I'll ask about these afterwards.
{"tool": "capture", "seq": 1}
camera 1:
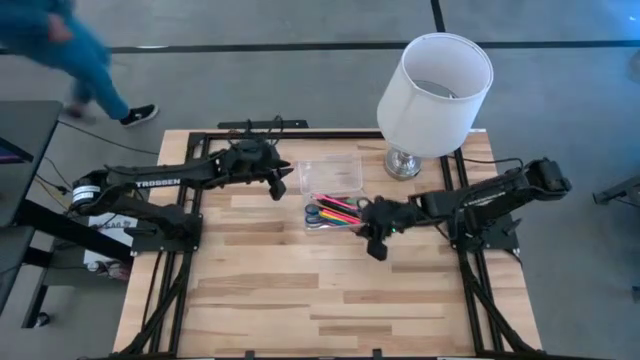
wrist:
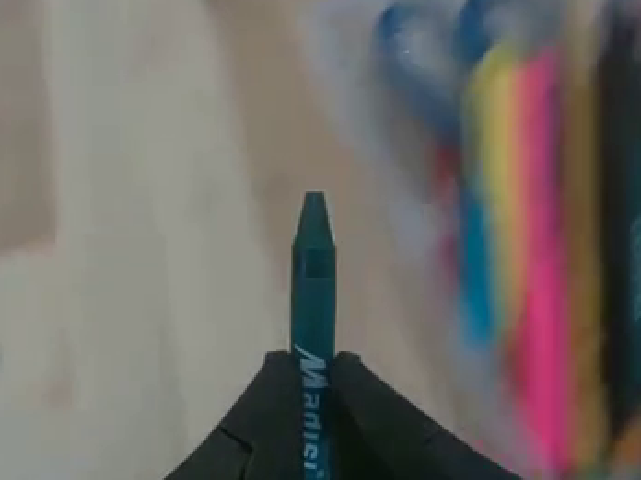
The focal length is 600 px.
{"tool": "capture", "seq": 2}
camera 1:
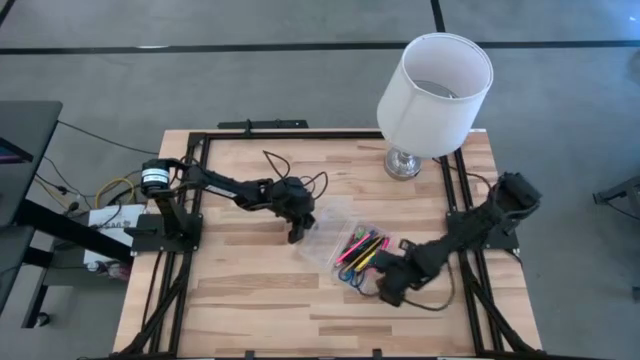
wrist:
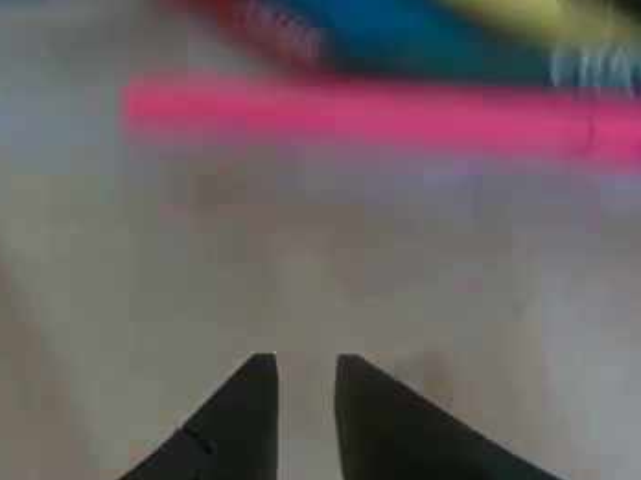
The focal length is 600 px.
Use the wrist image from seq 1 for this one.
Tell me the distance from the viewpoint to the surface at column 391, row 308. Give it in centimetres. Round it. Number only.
22
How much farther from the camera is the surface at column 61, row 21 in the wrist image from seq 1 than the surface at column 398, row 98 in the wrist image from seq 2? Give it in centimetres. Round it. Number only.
19
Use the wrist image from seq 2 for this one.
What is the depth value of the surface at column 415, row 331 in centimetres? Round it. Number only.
13
